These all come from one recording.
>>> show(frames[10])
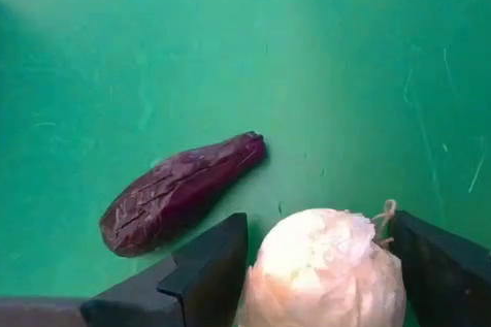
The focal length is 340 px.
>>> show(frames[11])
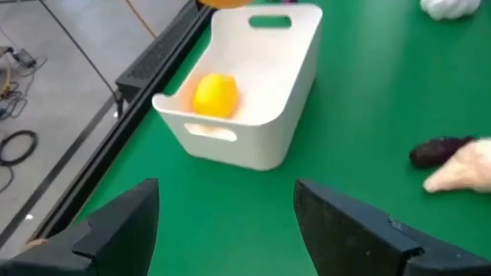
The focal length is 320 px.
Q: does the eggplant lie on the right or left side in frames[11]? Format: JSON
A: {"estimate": "right"}
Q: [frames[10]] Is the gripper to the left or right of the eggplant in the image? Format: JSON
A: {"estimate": "right"}
